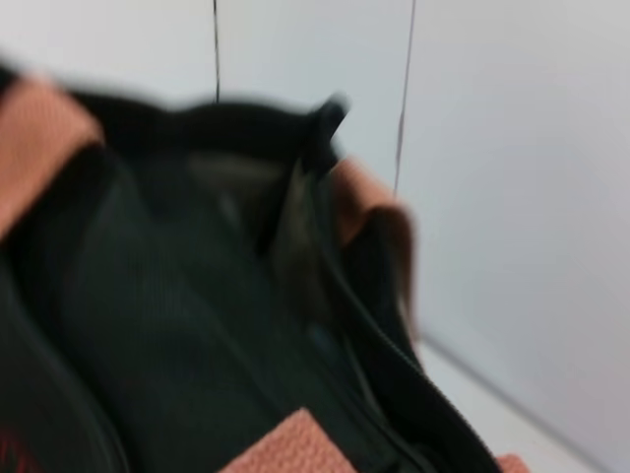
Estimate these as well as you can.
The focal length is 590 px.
At what distance from the camera does the surface at (x=574, y=272) appear in m?
=> 0.457 m.
How far away does the surface at (x=532, y=370) sit from the point where this was shot in m?
=> 0.513 m.
From where this photo was taken, how far away is the surface at (x=402, y=182) in m?
=> 0.601 m.
what is distance of the surface at (x=555, y=409) to the camera
Give it in m.
=> 0.498 m.
Looking at this photo, is the surface at (x=378, y=99) or the surface at (x=560, y=107) farther from where the picture was taken?
=> The surface at (x=378, y=99).
Depth to the surface at (x=427, y=59), please. Give it in m.
=> 0.535 m.
Measure the straight-line distance from the surface at (x=560, y=107) to the surface at (x=427, y=59). Give it in m.
=> 0.142 m.
